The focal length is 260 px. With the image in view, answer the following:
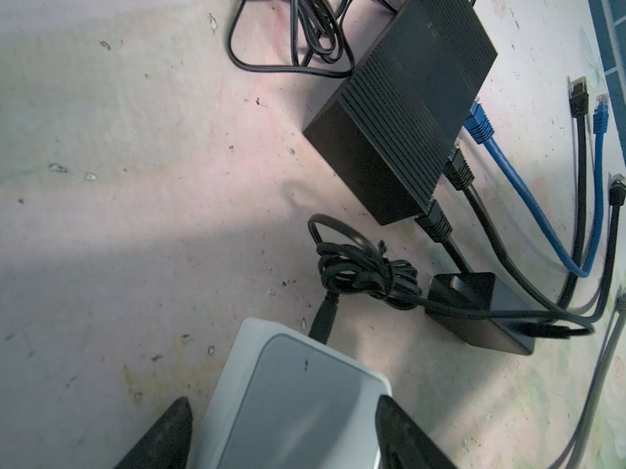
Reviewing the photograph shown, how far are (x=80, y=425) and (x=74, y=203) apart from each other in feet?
0.223

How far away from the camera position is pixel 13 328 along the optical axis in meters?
0.067

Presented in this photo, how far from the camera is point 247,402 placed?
76 millimetres

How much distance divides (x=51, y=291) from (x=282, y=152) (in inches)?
4.08

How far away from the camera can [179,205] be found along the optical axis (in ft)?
0.328

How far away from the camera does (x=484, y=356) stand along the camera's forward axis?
0.650 ft

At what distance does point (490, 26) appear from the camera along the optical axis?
0.278 m

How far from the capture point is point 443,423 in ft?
0.539

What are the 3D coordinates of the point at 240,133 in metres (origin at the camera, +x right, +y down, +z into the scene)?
(-0.034, -0.043, 0.120)

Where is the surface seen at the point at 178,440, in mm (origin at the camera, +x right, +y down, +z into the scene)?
(-41, 58, 70)

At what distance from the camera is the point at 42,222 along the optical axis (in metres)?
0.076

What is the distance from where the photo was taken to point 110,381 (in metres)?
0.078

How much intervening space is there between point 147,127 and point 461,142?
218mm

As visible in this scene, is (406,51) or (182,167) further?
(406,51)

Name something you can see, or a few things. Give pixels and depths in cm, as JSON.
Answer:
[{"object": "white rounded plastic switch box", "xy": [293, 366], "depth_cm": 8.5}]

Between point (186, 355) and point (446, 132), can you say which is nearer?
point (186, 355)

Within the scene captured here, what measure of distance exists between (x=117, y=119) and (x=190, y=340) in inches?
3.25

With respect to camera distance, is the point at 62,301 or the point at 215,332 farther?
the point at 215,332
